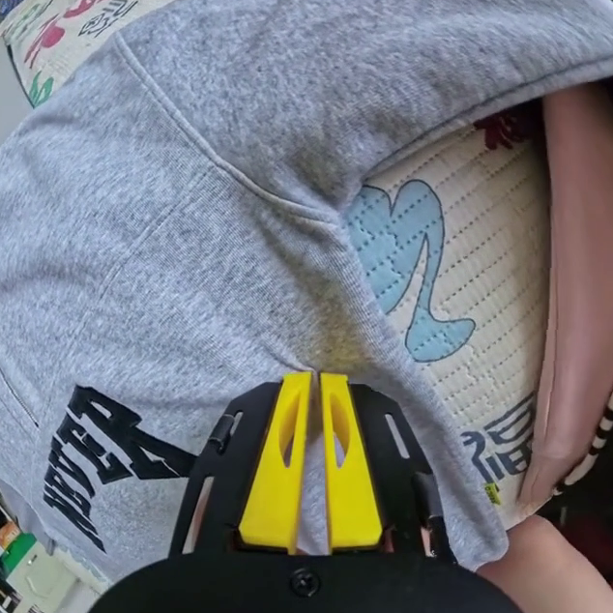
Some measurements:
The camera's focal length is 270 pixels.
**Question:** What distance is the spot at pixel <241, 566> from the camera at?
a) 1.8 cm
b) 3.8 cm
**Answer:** b)

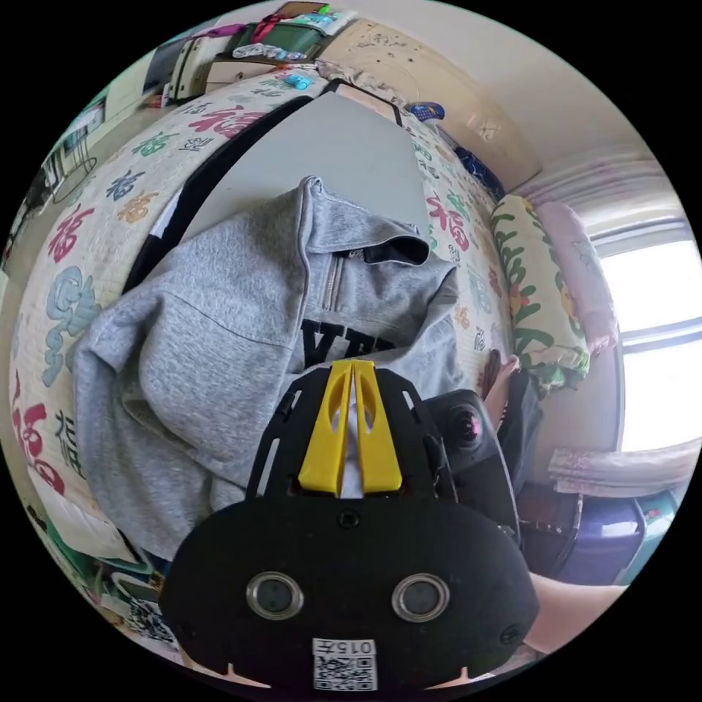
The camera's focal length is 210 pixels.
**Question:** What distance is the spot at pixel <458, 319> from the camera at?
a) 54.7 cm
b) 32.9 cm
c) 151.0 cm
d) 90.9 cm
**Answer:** a)

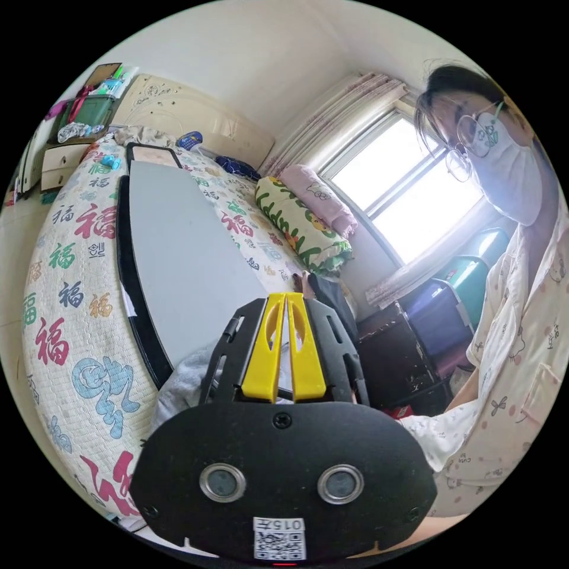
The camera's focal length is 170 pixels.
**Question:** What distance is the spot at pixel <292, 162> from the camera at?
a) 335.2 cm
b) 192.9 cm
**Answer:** b)

